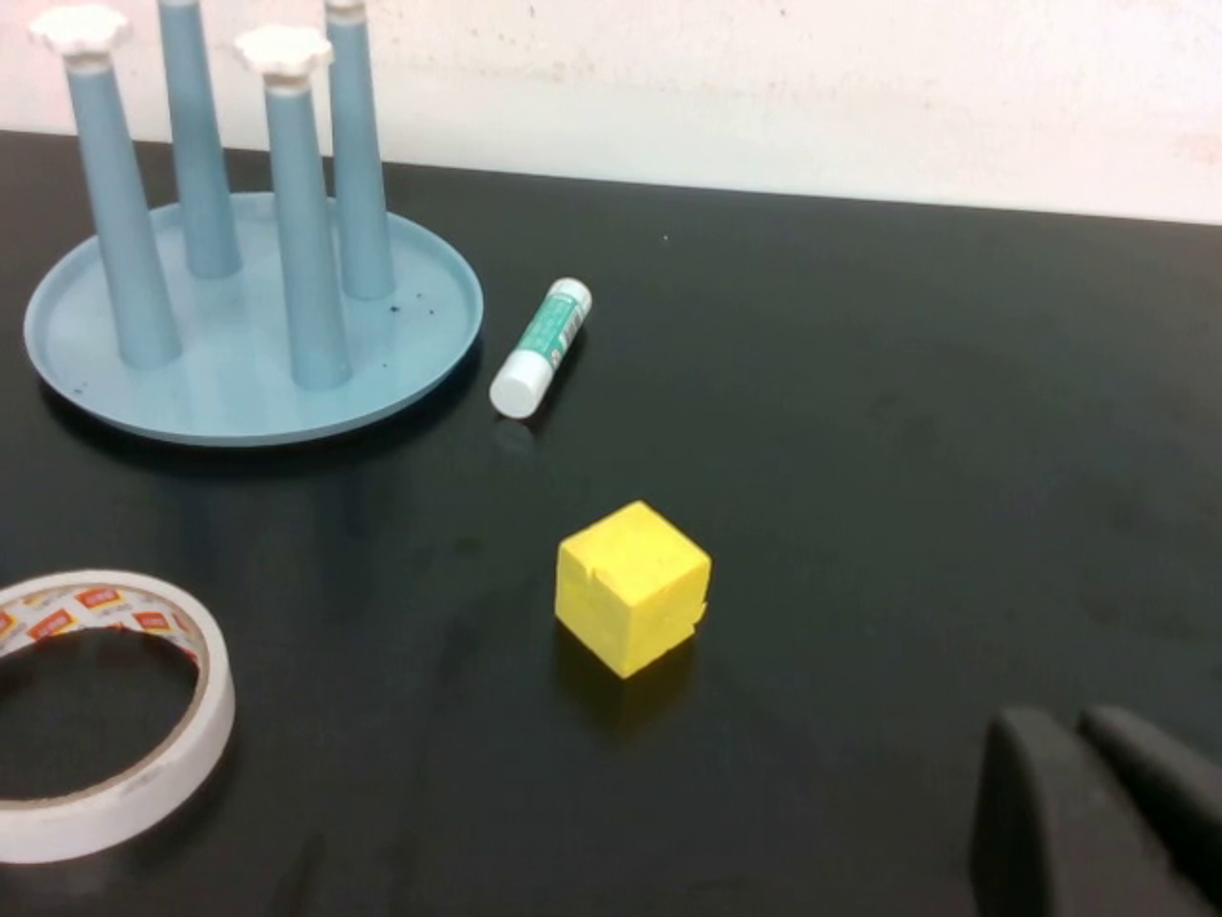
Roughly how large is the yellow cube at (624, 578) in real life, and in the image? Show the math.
Physical size: about 5.6 cm
Opposite edges: (580, 533), (685, 639)
Size in the image = sqrt((685 - 580)^2 + (639 - 533)^2) = 149 px
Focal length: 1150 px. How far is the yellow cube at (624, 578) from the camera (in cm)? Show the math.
Depth = focal length * physical size / size in the image = 1150 * 5.6 / 149 = 43.2 cm
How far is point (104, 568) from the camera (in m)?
0.426
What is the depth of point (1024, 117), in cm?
68.7
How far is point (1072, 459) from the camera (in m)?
0.522
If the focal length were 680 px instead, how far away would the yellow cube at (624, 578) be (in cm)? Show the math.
Depth = focal length * physical size / size in the image = 680 * 5.6 / 149 = 25.6 cm
